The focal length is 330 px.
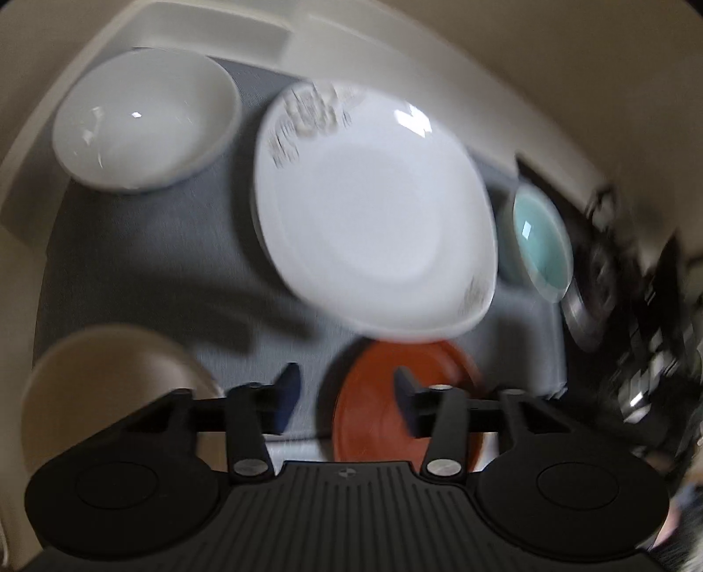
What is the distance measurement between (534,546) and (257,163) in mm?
225

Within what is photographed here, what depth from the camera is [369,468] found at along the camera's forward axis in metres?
0.06

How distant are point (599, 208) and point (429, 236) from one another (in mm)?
584

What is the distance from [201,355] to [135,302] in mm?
53

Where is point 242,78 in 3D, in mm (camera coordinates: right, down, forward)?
(-91, -188, 231)

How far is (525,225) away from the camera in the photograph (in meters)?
0.35

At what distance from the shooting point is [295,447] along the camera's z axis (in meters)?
0.19

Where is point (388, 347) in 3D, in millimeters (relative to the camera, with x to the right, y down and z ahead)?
(28, 36, 226)

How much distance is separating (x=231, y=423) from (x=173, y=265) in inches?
5.56

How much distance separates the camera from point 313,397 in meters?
0.20

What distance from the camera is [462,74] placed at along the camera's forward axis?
38.1cm

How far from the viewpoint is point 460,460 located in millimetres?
63

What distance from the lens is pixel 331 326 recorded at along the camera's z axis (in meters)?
0.22

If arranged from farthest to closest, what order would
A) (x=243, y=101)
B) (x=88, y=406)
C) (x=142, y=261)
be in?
(x=243, y=101)
(x=142, y=261)
(x=88, y=406)

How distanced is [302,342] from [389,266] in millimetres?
86

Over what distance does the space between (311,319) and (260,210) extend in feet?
0.26

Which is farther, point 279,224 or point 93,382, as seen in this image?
point 279,224

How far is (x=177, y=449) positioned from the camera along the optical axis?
62mm

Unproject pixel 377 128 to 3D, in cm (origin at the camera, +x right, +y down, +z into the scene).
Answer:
(2.7, -15.0, 27.1)

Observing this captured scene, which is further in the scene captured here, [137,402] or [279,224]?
[279,224]

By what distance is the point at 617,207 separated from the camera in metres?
0.57

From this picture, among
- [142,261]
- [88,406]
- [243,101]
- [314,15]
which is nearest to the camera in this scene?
[88,406]

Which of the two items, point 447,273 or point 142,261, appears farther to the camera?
point 447,273
